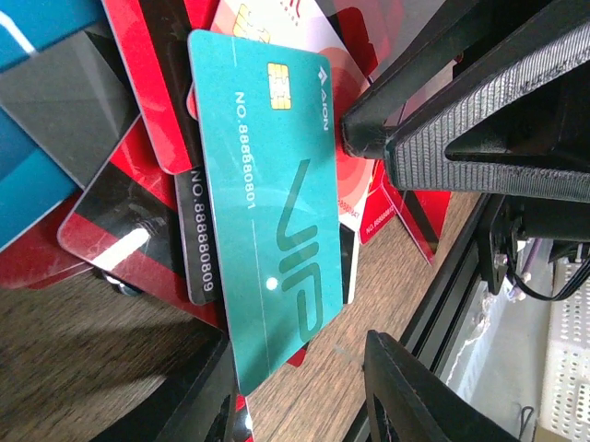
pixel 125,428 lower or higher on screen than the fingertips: lower
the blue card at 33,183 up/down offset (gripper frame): 0.053 meters up
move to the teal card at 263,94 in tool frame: 0.009 meters left, then 0.063 meters up, then 0.021 meters forward
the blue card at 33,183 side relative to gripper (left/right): left
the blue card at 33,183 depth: 0.058 meters
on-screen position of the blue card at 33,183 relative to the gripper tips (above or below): above
